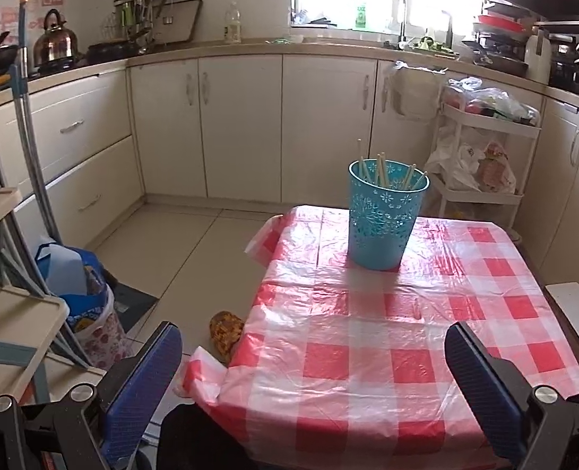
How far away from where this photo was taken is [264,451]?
1.051 ft

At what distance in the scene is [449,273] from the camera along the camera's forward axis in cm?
52.5

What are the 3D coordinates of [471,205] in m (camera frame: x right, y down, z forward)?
(0.713, -0.119, 1.144)

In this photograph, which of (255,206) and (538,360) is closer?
(538,360)

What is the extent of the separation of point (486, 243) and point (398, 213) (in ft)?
0.930

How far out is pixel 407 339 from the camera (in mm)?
409

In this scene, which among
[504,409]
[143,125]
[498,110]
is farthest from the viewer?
[143,125]

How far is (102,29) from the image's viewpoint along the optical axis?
1.443 meters

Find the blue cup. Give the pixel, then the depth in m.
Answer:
(386,214), 0.473 m

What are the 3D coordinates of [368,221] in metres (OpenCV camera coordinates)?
(0.121, -0.021, 0.496)

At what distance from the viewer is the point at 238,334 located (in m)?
0.907

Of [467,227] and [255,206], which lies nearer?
[467,227]

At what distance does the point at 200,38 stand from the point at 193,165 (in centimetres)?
78.9

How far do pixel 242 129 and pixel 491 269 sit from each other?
1.119 m

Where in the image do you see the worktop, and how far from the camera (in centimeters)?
(367,339), 41.1 centimeters

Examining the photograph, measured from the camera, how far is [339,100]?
1.197m

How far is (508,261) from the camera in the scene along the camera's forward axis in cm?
54.2

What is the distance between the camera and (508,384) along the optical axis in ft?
0.222

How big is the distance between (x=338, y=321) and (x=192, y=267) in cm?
89.3
